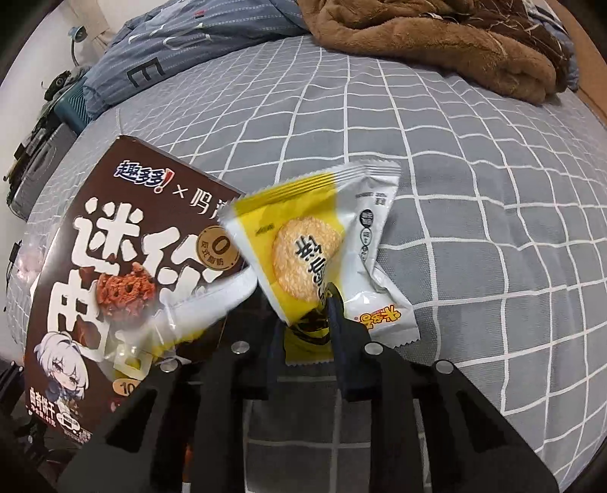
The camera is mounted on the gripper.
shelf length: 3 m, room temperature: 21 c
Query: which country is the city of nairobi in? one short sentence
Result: nairobi is in kenya.
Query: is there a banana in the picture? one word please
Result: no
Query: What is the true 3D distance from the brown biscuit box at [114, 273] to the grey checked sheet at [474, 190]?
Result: They're about 21.2 centimeters apart.
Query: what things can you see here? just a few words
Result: snack packets, brown box, checked bedding, brown blanket, black gripper
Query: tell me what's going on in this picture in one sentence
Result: a black gripper is at a yellow and white snack packet, next to a brown snack box on grey checked bedding.
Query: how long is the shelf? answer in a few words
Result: 3 m
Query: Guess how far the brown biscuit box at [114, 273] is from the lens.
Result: Roughly 6.7 centimeters from the viewpoint.
